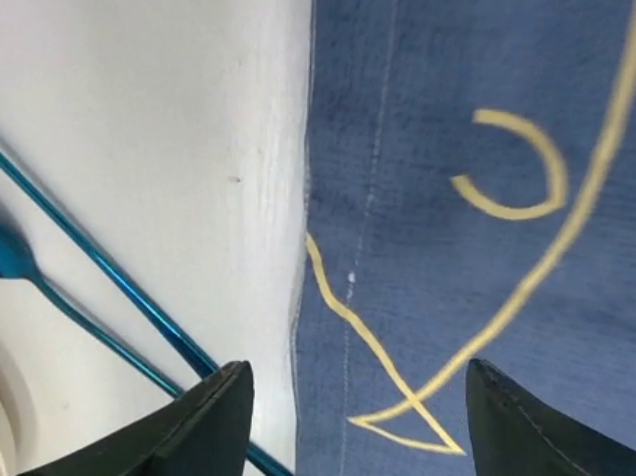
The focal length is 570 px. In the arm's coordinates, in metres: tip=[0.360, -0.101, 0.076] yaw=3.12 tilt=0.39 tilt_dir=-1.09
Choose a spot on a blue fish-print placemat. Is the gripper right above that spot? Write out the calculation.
Blue fish-print placemat: at (561, 137)
Where the gripper would land: (392, 272)
Offset right in the picture ≈ 0.048 m
Offset up in the picture ≈ 0.049 m
Picture right, in the arm's axes = (cos(yaw), sin(yaw)) = (cos(3.12), sin(3.12)) = (-1.000, 0.022)
Picture up, in the arm's axes = (-sin(yaw), cos(yaw)) = (-0.022, -1.000)
Move = offset right * picture right + offset up * picture up = 0.048 * (-1.000, 0.022) + 0.049 * (-0.022, -1.000) = (-0.049, -0.048) m
Target = tip + move = (0.360, -0.101) + (-0.049, -0.048) = (0.311, -0.149) m
Length of the move = sqrt((-0.049)^2 + (-0.048)^2) = 0.069 m
Lined up (within 0.02 m)? 0.069 >= 0.02, so no
